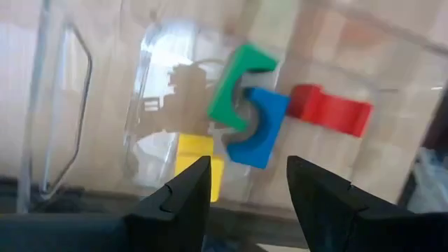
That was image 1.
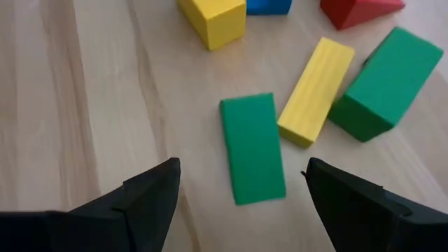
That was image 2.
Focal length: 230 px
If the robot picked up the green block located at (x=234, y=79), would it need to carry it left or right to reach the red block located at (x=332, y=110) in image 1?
right
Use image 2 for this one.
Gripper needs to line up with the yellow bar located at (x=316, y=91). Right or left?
right
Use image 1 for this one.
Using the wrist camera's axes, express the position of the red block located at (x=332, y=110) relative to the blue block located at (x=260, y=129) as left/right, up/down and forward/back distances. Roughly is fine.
6 cm to the right / 2 cm up / 0 cm back
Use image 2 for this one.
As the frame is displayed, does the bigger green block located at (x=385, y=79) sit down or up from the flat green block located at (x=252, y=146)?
up
